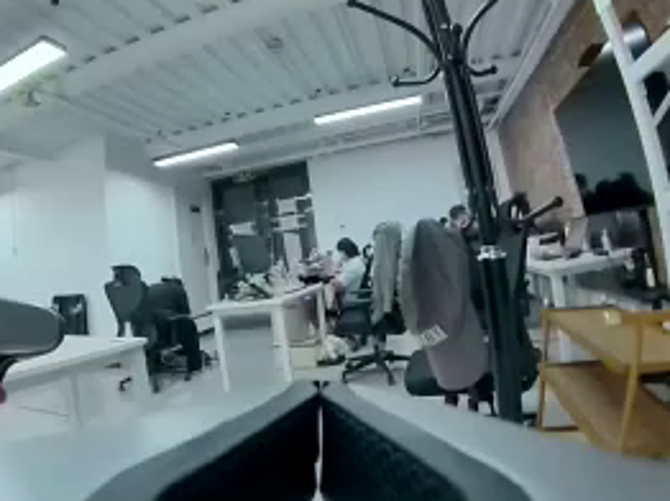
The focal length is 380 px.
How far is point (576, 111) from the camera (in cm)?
185.4
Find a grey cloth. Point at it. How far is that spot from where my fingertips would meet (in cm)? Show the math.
Where the fingertips would meet: pixel (294, 382), depth ≈ 10.7 cm
Grey cloth: pixel (436, 277), depth ≈ 62.0 cm
Forward = object depth − fingertip depth = 62.0 − 10.7 = 51.3 cm
Right of the fingertips ≈ 20.3 cm
Down from the fingertips ≈ 7.5 cm
Total distance = √(forward² + right² + down²) = √(51.3² + 20.3² + 7.5²) = 55.7 cm
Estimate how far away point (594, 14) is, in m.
2.00
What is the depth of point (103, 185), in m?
4.16
